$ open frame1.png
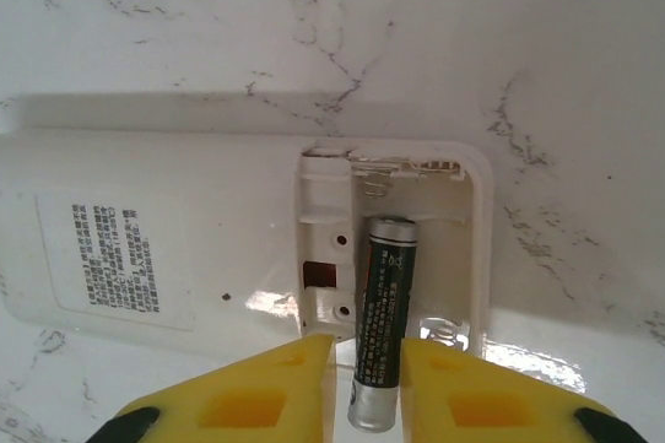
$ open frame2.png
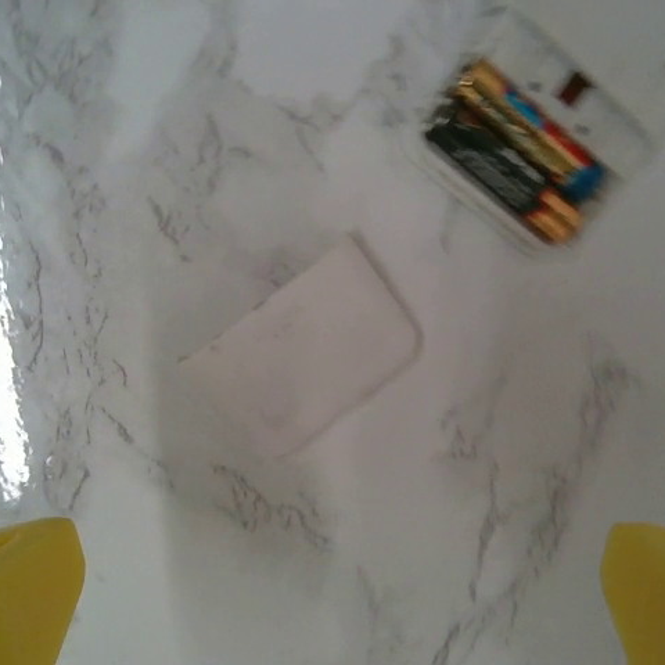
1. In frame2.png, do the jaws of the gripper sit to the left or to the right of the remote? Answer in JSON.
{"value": "left"}
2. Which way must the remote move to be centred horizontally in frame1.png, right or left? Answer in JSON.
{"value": "right"}
